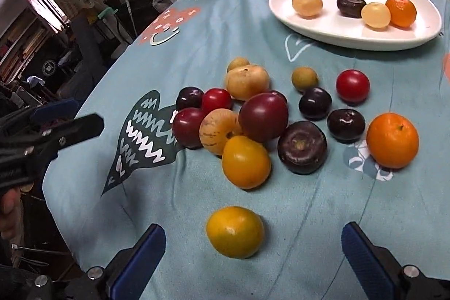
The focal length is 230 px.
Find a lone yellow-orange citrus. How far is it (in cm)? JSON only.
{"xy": [235, 232], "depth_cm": 14.2}
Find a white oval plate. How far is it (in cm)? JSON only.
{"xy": [422, 29], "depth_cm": 19.8}
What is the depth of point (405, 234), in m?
0.134
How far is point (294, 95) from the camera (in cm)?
21.5
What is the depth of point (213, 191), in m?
0.194
